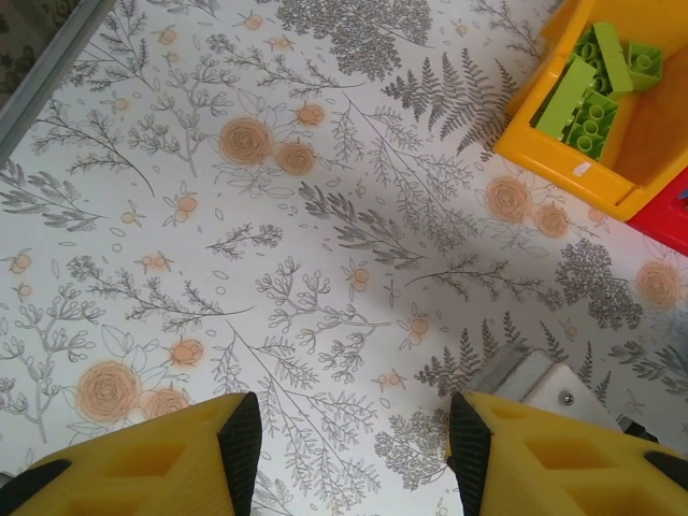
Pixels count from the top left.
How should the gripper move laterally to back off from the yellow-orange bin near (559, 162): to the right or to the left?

left

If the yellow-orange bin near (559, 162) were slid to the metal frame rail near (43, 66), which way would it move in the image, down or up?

up

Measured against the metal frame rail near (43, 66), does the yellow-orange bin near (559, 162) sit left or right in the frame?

right

